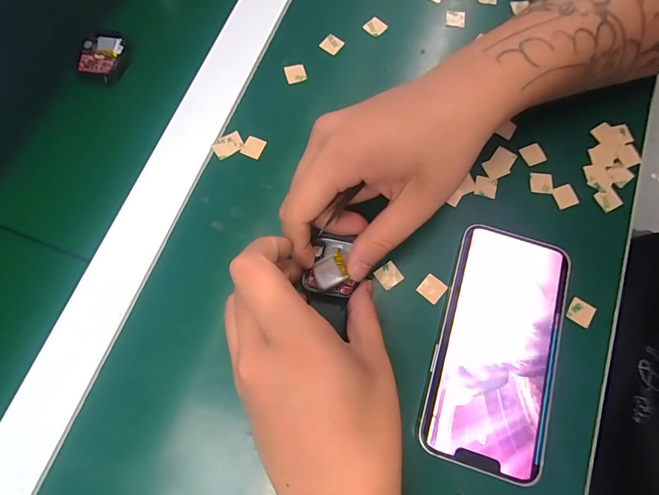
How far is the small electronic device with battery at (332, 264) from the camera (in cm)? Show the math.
Opposite edges: (327, 232), (327, 295)
Real size across the line of sight ≈ 4.0 cm
Size in the image = 295 − 232 = 63 px
Focal length ≈ 370 px
Depth = focal length × real size / size in the image = 370 × 4.0 / 63 = 23.5 cm
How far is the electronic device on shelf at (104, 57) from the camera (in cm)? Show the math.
Opposite edges: (80, 53), (124, 53)
Real size across the line of sight ≈ 3.5 cm
Size in the image = 124 − 80 = 44 px
Depth = focal length × real size / size in the image = 370 × 3.5 / 44 = 29.4 cm
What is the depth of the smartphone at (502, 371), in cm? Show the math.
Opposite edges: (522, 237), (475, 469)
Real size across the line of sight ≈ 14.8 cm
Size in the image = √((522 − 475)² + (469 − 237)²) = 237 px
Depth = focal length × real size / size in the image = 370 × 14.8 / 237 = 23.1 cm
